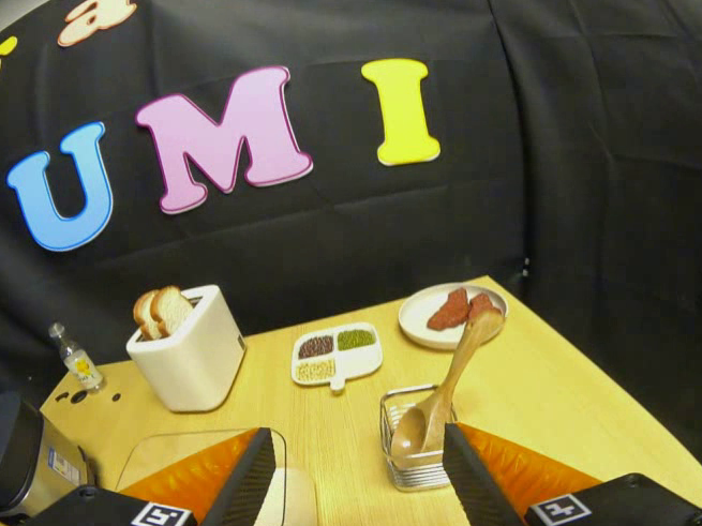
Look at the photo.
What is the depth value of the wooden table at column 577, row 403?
0.349 meters.

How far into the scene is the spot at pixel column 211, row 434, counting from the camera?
0.444 meters.

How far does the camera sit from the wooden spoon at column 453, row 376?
0.306 meters.

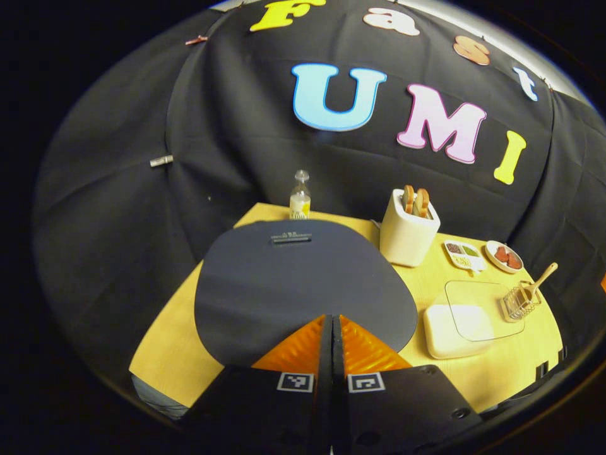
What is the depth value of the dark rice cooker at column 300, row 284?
0.181 meters.

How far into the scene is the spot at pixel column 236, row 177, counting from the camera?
0.790 meters.

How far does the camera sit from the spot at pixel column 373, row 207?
0.788 meters.

